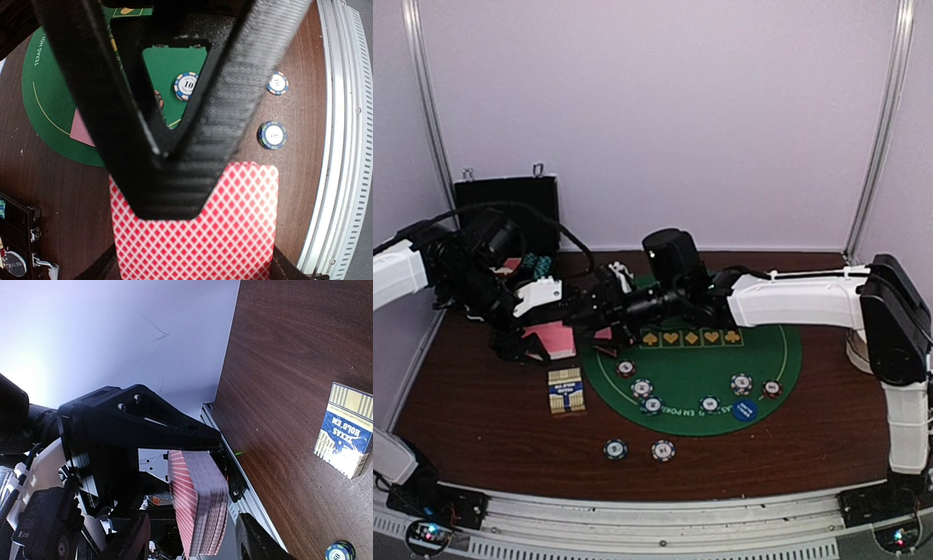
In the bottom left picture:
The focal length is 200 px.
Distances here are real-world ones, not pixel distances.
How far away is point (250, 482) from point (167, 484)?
0.264m

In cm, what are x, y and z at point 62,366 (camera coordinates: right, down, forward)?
(-35.1, -14.3, 45.5)

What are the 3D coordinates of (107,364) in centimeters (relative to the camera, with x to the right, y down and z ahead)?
(-22.0, -14.6, 48.8)

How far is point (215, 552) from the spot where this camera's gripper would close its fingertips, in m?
0.034

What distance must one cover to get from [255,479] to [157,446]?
12.37 inches

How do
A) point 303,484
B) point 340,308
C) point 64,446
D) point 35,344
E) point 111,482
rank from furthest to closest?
point 35,344
point 303,484
point 340,308
point 111,482
point 64,446

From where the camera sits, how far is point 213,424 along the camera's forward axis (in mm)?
565

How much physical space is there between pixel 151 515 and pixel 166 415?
7.9cm

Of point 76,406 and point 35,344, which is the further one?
point 35,344

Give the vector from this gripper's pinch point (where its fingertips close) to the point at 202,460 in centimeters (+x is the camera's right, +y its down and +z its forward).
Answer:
(0.5, -3.2, 1.3)

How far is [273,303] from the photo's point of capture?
0.285 m

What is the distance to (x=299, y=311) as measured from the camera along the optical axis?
0.235m

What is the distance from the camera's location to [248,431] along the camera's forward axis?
0.392 m

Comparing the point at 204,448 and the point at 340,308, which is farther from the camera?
the point at 340,308

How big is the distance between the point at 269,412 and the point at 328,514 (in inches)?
7.68

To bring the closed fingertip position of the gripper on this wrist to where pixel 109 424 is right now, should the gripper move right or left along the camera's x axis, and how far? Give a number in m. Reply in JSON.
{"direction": "left", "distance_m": 0.046}

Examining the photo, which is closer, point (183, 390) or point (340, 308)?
point (340, 308)

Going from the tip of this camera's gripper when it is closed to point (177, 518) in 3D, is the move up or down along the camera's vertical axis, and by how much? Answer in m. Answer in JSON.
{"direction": "down", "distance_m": 0.019}

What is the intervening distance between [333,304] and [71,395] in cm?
63.4

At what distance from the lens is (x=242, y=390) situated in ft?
1.343

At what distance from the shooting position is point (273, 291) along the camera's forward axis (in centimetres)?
28.1

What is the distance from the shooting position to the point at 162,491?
0.168 metres

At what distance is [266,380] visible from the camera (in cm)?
33.1

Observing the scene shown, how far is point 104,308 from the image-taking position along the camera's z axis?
399 mm

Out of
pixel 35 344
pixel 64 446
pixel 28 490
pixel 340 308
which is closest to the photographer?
pixel 28 490

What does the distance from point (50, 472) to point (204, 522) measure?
99mm

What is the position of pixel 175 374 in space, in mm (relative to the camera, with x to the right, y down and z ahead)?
(-39, -125, 553)
